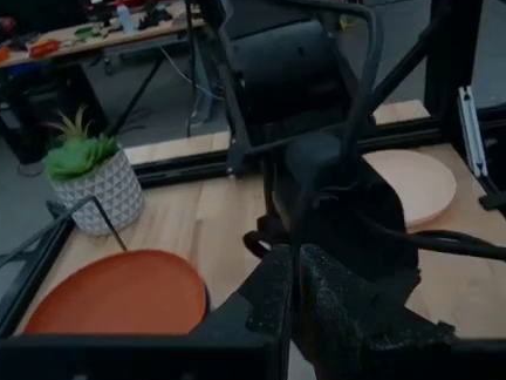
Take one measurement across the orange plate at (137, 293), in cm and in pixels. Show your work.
Real size ~ 18.6 cm
Edge pixels: (50, 292), (205, 292)
Size in the image = 205 - 50 = 155 px
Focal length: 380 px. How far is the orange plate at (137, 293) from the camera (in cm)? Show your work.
Distance from the camera = focal length * real size / size in the image = 380 * 18.6 / 155 = 45.6 cm
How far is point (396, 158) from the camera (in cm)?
68.2
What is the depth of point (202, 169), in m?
0.77
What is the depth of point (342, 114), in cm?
23.0
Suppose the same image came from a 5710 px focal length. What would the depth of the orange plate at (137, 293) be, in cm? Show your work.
Distance from the camera = focal length * real size / size in the image = 5710 * 18.6 / 155 = 685.2 cm
